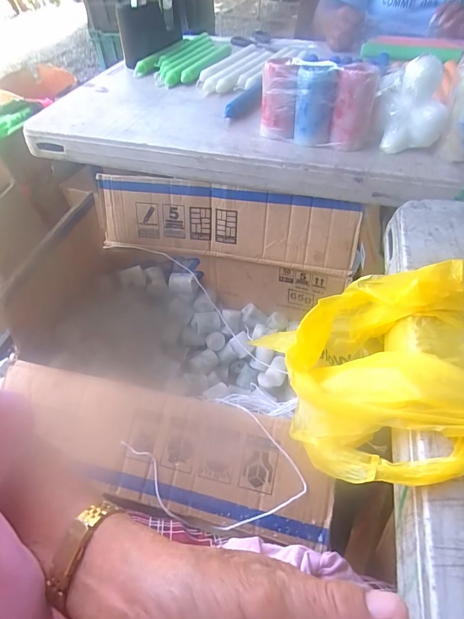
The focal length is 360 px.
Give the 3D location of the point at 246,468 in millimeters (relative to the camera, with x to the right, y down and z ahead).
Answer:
(15, 174, 389)

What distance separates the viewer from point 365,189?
0.482 m

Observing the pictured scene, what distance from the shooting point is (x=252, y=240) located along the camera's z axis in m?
0.579

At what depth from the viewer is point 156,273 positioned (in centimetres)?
65.2

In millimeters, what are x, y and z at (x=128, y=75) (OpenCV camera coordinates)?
(-230, -522, 795)

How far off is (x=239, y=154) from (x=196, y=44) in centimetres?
53.3

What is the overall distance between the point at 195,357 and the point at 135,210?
275mm

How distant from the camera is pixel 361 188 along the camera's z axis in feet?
1.586

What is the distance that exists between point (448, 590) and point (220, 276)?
0.524 m

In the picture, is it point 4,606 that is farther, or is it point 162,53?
point 162,53

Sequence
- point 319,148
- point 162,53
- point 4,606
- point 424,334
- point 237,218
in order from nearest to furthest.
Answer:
point 4,606
point 424,334
point 319,148
point 237,218
point 162,53

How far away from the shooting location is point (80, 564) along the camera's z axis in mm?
187

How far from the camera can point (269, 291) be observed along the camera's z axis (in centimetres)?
63.8

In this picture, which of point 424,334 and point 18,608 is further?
point 424,334

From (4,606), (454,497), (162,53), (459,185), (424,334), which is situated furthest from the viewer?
(162,53)

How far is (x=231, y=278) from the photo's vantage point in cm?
64.4

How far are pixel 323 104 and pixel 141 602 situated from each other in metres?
0.531

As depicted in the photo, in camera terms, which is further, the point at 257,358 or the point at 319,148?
the point at 257,358

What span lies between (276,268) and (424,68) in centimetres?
31.7

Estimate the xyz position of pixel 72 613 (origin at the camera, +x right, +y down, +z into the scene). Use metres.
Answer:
(-0.081, 0.154, 0.180)

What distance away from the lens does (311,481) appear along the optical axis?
1.242 ft

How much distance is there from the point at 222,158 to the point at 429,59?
27.7 centimetres

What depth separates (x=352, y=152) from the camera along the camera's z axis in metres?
0.497
